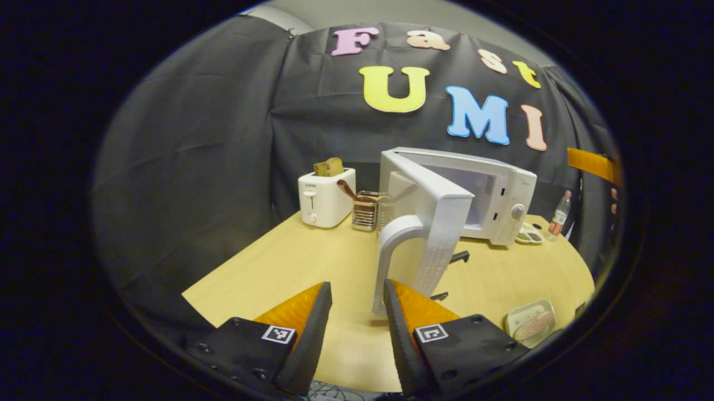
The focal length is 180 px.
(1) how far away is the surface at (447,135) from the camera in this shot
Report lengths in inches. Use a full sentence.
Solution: The z-distance from the camera to the surface at (447,135) is 28.0 inches.
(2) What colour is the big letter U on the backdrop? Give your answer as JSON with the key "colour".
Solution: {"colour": "yellow"}
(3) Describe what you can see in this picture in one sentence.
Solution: A two-fingered gripper reaches over a light wooden table holding a white microwave with its door open, a white toaster with bread in it and a few other items, in front of a black cloth backdrop with colourful letters spelling "Fast UMI".
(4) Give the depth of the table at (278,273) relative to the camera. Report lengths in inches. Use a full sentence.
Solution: The distance from the camera to the table at (278,273) comes out to 14.1 inches.
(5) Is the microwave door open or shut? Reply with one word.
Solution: Open
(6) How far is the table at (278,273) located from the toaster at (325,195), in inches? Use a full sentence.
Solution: The estimated distance from the toaster at (325,195) to the table at (278,273) is 11.1 inches.
